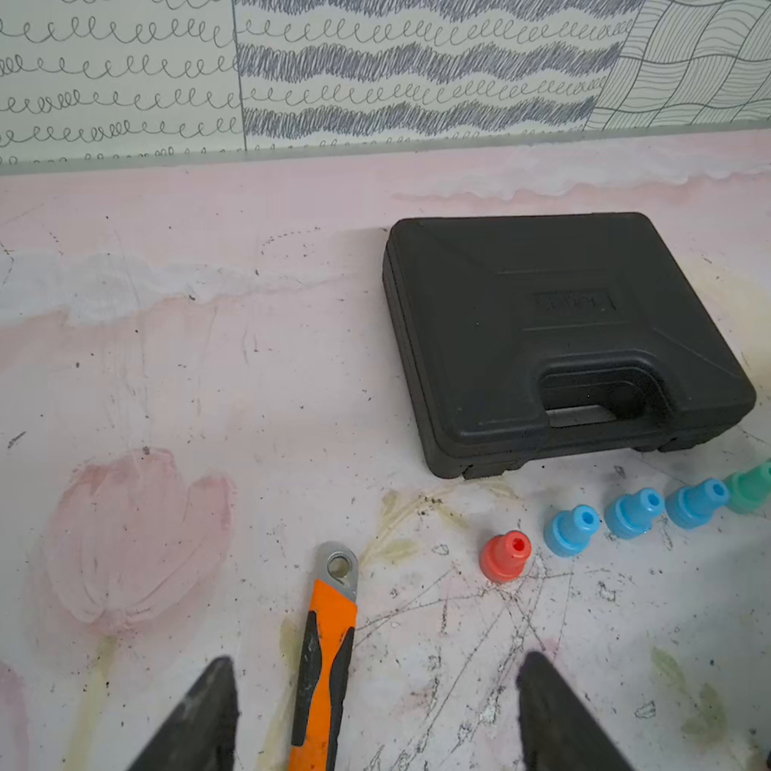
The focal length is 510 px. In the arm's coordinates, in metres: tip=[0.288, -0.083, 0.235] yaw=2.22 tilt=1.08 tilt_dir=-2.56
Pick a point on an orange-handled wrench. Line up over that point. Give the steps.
Orange-handled wrench: pixel (324, 702)
Spot straight below the gripper: (332, 742)
Error right in the image ≈ -0.005 m
Error up in the image ≈ 0.016 m
Image right, in the arm's axes = (cos(yaw), sin(yaw)) = (cos(2.22), sin(2.22)) = (-0.605, 0.797)
Image up, in the arm's axes = (-sin(yaw), cos(yaw)) = (-0.797, -0.605)
Move = error right × image right + error up × image up = -0.005 × (-0.605, 0.797) + 0.016 × (-0.797, -0.605) = (-0.010, -0.014) m
Goal = tip + move = (0.288, -0.083) + (-0.010, -0.014) = (0.278, -0.097) m
Distance to move = √((-0.010)² + (-0.014)²) = 0.017 m
Lined up already (within 0.02 m)? 0.017 < 0.02, so yes
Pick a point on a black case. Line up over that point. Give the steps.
Black case: pixel (550, 329)
Spot straight below the gripper: (332, 742)
Error right in the image ≈ 0.138 m
Error up in the image ≈ 0.223 m
Image right, in the arm's axes = (cos(yaw), sin(yaw)) = (cos(2.22), sin(2.22)) = (-0.605, 0.797)
Image up, in the arm's axes = (-sin(yaw), cos(yaw)) = (-0.797, -0.605)
Move = error right × image right + error up × image up = 0.138 × (-0.605, 0.797) + 0.223 × (-0.797, -0.605) = (-0.261, -0.025) m
Goal = tip + move = (0.288, -0.083) + (-0.261, -0.025) = (0.027, -0.108) m
Distance to move = √((-0.261)² + (-0.025)²) = 0.262 m
Lined up already (within 0.02 m)? 0.262 ≥ 0.02, so no
